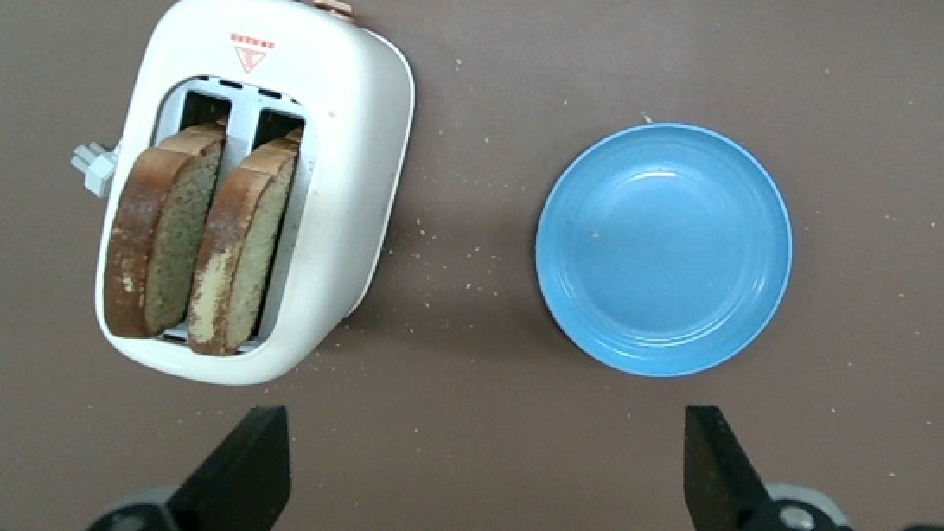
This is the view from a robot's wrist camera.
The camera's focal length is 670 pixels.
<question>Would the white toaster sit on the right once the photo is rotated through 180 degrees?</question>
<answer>yes</answer>
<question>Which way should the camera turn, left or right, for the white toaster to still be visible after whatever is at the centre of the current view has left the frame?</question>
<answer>left</answer>
